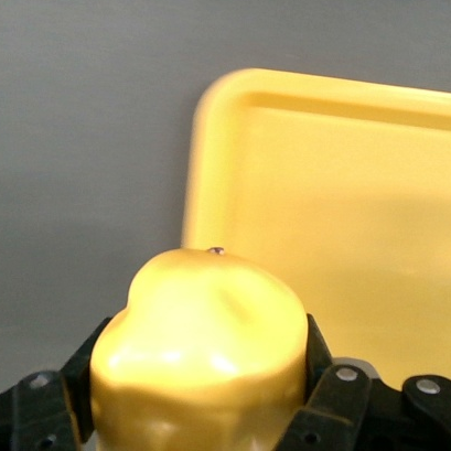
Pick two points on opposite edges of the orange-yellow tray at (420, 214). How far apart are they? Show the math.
Physical span ≈ 20.8 cm
Edges: (379, 371), (415, 90)
Apparent span = sqrt((415 - 379)^2 + (371 - 90)^2) = 283 px
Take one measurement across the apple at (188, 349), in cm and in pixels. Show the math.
Physical span ≈ 5.9 cm
Edges: (94, 349), (304, 349)
Apparent span = 304 - 94 = 210 px
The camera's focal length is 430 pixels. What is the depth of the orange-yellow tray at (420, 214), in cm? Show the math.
Depth = focal length * physical span / apparent span = 430 * 20.8 / 283 = 31.6 cm
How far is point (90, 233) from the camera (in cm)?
29.9
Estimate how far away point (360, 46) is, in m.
0.281
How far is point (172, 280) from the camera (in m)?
0.123
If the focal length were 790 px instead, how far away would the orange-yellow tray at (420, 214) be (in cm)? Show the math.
Depth = focal length * physical span / apparent span = 790 * 20.8 / 283 = 58.1 cm
